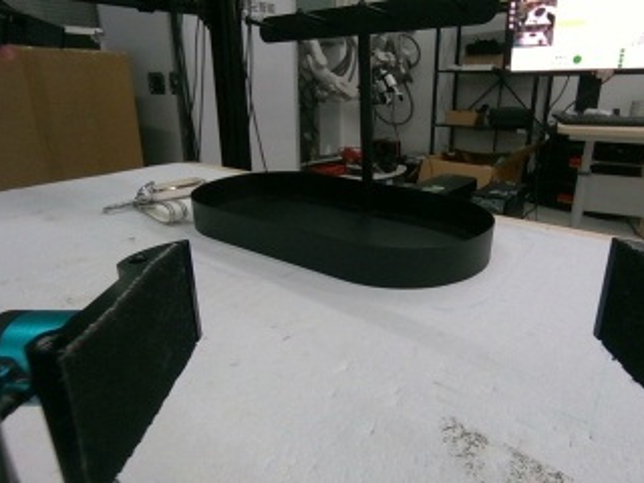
Say whether the black oval tray seen at (347, 254) sits closer to the lens than the surface at (278, 218) does. yep
How much is the distance from the surface at (121, 71) to the black oval tray seen at (347, 254)? (in millimeters) Just the number. 1645
So how far away from us is the surface at (121, 71) in this picture? (in millimeters) Just the number. 1626
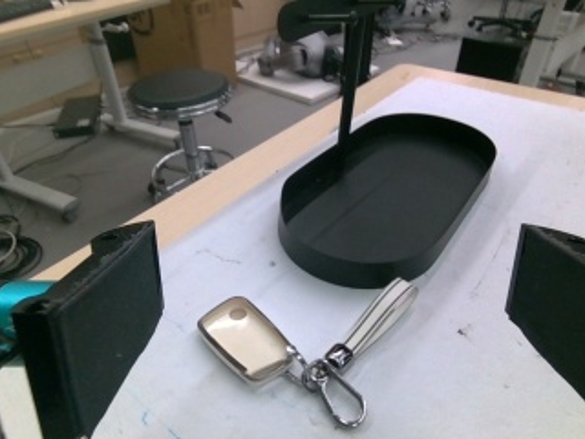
Say whether the silver car key fob seen at (244, 337) sits closer to the lens than the surface at (245, 260) does. yep
How much is the distance from the black oval tray seen at (337, 262) to the surface at (141, 46)? (in millimeters) Just the number. 2359
So how far away from us is the black oval tray seen at (337, 262) in this picture? (in millimeters) Just the number. 302
